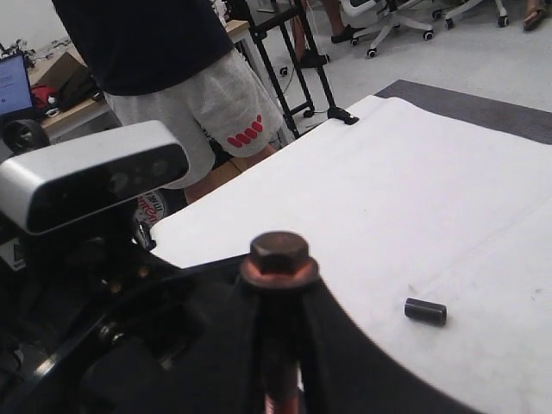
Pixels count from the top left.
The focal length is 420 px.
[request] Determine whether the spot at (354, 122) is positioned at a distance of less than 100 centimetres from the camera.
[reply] yes
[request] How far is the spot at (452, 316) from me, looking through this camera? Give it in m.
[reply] roughly 0.383 metres
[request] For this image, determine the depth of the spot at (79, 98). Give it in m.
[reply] roughly 1.575 metres
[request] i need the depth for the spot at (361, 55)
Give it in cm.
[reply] roughly 302.9 centimetres
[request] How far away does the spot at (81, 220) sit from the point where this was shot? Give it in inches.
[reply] roughly 7.3 inches
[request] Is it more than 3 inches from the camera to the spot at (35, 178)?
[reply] yes
